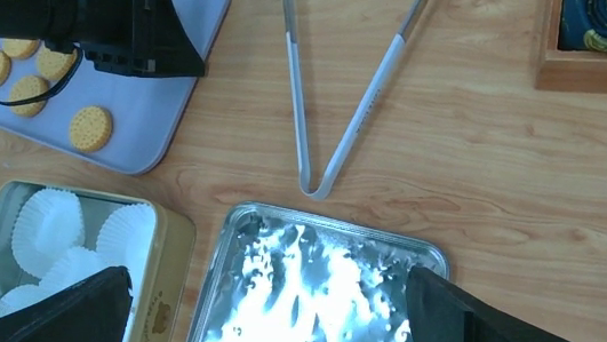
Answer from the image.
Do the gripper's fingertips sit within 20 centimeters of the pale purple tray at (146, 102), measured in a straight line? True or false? false
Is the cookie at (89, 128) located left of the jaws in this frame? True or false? true
